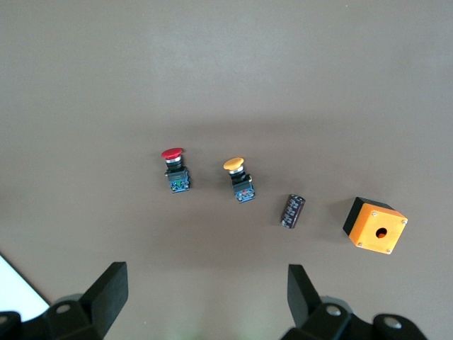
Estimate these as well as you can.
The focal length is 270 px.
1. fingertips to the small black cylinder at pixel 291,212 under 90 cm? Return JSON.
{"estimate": true}
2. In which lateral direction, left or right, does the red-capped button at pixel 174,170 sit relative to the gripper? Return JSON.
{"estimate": "left"}
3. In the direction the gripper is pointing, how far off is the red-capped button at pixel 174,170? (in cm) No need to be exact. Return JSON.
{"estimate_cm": 34}
